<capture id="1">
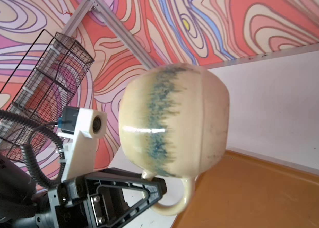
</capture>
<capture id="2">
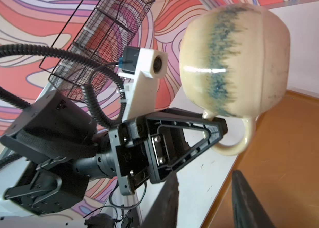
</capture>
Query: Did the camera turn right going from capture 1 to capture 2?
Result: no
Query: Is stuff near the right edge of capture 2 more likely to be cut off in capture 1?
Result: no
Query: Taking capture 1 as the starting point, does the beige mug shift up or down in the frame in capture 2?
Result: up
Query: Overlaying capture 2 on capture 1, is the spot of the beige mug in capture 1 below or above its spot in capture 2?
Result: below
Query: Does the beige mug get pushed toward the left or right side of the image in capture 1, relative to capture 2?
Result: left
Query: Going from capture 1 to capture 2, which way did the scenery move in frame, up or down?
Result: up
